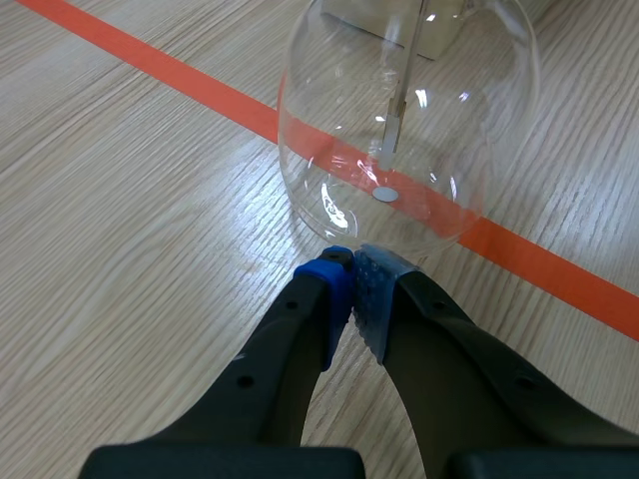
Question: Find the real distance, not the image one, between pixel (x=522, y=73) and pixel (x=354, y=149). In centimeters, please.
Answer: Approx. 12.0 cm.

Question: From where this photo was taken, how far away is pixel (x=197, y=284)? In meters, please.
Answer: Approx. 0.171 m.

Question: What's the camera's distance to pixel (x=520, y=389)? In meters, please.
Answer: Approx. 0.077 m.

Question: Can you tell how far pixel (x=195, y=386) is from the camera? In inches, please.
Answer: Approx. 6.0 in.

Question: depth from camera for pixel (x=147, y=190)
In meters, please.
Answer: Approx. 0.195 m.

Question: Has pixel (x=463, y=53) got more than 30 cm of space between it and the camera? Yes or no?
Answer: No.

